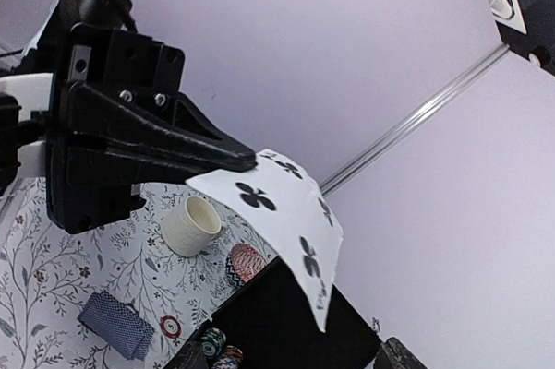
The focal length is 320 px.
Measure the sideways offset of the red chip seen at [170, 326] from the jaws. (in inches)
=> left 7.6 inches
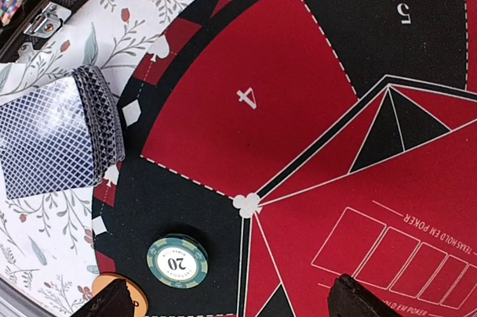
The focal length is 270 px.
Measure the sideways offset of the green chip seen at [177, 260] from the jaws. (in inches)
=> left 1.3 inches
